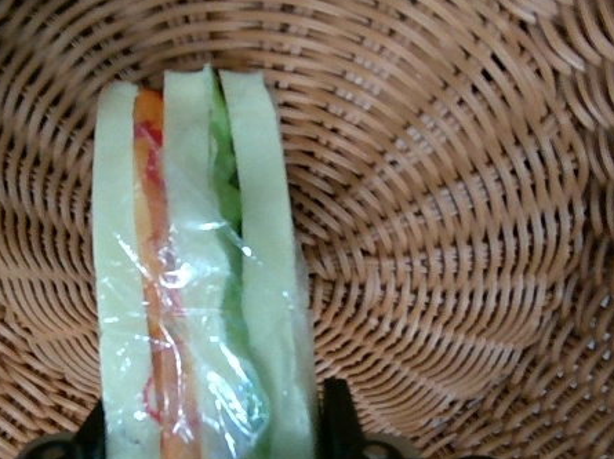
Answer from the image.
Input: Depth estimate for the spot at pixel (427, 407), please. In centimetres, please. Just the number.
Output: 22.3
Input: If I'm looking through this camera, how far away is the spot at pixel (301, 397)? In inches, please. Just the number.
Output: 5.2
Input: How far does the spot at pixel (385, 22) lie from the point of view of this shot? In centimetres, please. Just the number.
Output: 14.7
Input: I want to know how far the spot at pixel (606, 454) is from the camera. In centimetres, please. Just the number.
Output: 18.4
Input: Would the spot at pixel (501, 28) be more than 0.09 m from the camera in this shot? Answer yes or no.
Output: Yes
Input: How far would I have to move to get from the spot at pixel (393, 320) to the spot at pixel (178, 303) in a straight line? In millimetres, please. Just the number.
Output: 95
